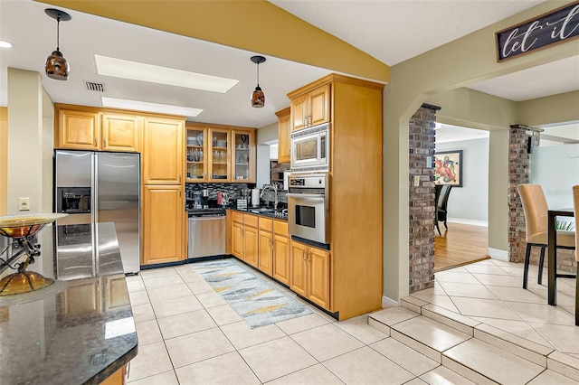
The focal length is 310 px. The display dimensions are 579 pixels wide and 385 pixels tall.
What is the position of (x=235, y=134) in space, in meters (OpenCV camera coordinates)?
(-0.97, -1.05, 5.56)

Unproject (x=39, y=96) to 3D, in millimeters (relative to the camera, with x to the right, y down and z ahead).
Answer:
(-2344, -903, 2895)

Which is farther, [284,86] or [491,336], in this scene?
[284,86]

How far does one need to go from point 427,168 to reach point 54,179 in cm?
453

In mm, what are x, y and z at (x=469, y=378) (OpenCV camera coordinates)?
(1214, 1257, 2088)

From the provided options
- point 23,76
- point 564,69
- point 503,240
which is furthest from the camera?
point 503,240

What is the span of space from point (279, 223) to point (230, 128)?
7.97 ft

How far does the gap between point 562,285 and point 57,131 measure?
6.37m

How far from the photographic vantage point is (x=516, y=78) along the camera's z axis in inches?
143

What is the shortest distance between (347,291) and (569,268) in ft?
9.99

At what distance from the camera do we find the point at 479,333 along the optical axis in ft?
7.95

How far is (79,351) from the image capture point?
73 cm

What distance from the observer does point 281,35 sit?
2477 mm

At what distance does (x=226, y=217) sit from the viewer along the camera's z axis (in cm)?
523

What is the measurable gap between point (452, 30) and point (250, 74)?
174 cm

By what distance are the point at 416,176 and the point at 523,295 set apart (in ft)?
5.27

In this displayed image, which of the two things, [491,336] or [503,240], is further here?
[503,240]

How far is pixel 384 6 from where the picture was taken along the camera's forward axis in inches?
88.8

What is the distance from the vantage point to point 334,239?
2.94 metres

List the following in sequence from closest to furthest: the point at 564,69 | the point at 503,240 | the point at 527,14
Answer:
the point at 527,14 → the point at 564,69 → the point at 503,240

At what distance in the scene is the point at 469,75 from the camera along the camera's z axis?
2453 mm

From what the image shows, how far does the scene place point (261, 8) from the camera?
238 centimetres

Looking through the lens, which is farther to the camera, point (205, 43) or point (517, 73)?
point (517, 73)
